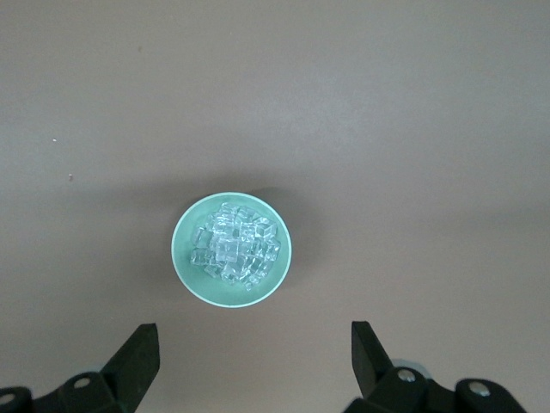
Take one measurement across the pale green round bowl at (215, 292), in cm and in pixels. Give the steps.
Real size ≈ 13.4 cm
Edge pixels: (171, 249), (290, 249)
Apparent size = 290 - 171 = 119 px
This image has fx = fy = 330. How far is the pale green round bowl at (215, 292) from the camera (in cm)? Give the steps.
Depth = focal length × real size / apparent size = 330 × 13.4 / 119 = 37.2 cm
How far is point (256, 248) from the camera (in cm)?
40.1
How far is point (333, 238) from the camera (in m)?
0.428
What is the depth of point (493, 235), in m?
0.432
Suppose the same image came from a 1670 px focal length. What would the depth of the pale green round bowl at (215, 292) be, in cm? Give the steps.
Depth = focal length × real size / apparent size = 1670 × 13.4 / 119 = 188.1 cm
